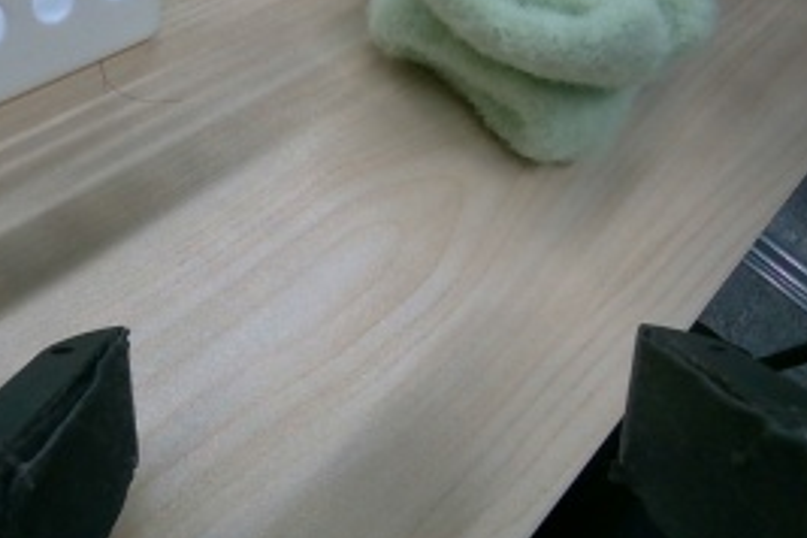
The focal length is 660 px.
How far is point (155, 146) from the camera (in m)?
0.145
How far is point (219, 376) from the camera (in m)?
0.122
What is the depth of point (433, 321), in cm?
13.9
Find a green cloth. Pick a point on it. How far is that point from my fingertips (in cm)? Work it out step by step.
Where the fingertips would meet: pixel (385, 358), depth ≈ 11.4 cm
Green cloth: pixel (545, 31), depth ≈ 14.0 cm
Ahead = object depth − fingertip depth = 14.0 − 11.4 = 2.6 cm
Right of the fingertips ≈ 3.7 cm
Down from the fingertips ≈ -6.8 cm
Total distance = √(ahead² + right² + down²) = √(2.6² + 3.7² + (-6.8)²) = 8.2 cm
